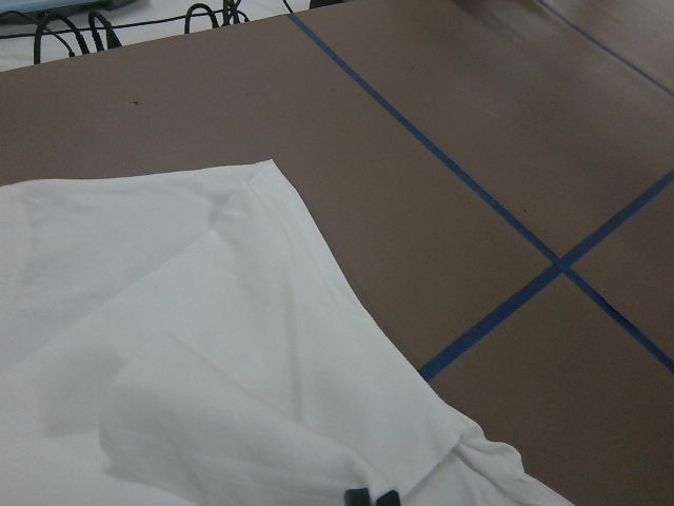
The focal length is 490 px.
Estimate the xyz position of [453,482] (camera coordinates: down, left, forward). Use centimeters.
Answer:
(12.7, -6.5, 27.5)

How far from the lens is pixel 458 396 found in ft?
1.033

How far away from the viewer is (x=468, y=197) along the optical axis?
43.3cm

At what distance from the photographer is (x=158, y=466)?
238 mm

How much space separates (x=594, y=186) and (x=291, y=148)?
300 mm

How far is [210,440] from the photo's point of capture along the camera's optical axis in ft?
0.747

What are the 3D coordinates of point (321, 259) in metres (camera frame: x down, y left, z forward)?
(0.003, 0.011, 0.356)

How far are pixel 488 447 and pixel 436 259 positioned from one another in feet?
0.473

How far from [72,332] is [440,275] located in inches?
9.90

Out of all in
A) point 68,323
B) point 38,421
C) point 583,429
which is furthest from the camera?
point 583,429

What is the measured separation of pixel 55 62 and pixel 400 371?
1.288ft

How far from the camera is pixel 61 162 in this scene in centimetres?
36.3

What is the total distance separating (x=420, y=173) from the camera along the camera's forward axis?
1.442 ft

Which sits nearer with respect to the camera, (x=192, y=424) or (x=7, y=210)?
(x=192, y=424)

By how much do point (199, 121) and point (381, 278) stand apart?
0.209 metres

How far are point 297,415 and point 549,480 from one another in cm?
15.7

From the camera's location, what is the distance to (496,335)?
1.149ft

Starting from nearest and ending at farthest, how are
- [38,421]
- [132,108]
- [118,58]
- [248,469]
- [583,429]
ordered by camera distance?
[248,469]
[38,421]
[583,429]
[132,108]
[118,58]

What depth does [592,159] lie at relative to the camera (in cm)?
50.9

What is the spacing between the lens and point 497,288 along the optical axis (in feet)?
1.239

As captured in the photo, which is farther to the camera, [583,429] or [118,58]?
[118,58]

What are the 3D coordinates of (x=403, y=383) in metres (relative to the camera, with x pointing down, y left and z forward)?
(0.080, -0.042, 0.308)

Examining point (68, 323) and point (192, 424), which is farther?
point (68, 323)
